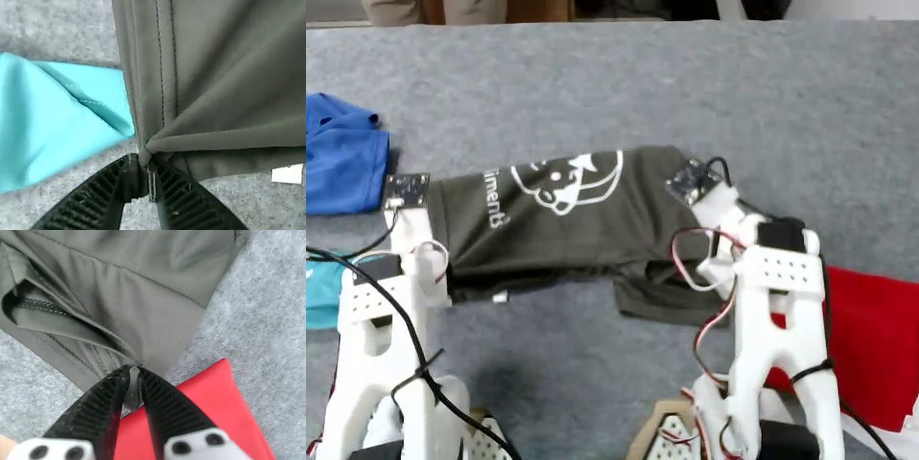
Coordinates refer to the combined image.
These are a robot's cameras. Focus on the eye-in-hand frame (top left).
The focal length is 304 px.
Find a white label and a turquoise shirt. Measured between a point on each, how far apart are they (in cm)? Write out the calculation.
White label: at (287, 174), depth ≈ 14.5 cm
Turquoise shirt: at (21, 111), depth ≈ 13.5 cm
Offset across the image ≈ 12.5 cm
Depth offset = 14.5 − 13.5 = 1.0 cm
Total distance = √(offset across the image² + depth offset²) = √(12.5² + 1.0²) = 12.5 cm
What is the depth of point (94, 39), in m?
0.141
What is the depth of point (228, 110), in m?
0.132
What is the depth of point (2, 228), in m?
0.161
